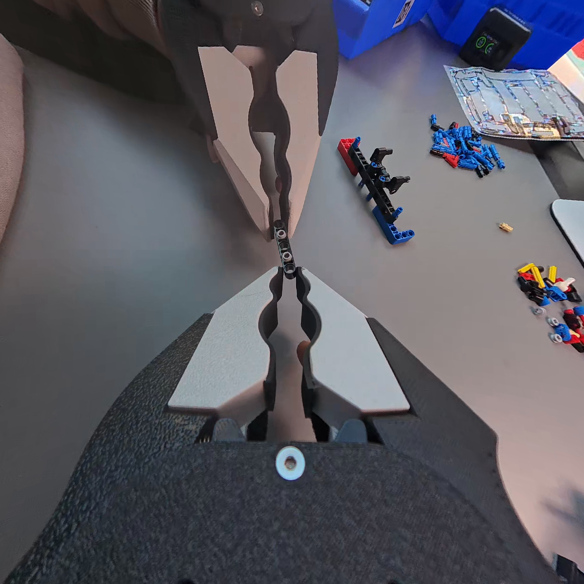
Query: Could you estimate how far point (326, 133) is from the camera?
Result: 10.0 in
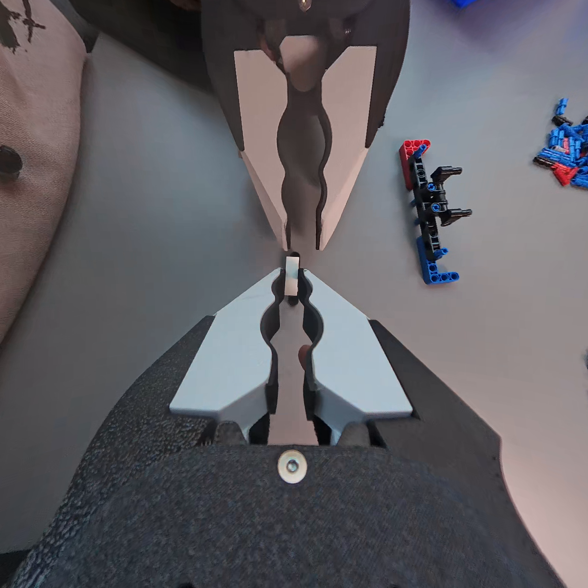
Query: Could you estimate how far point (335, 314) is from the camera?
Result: 3.8 in
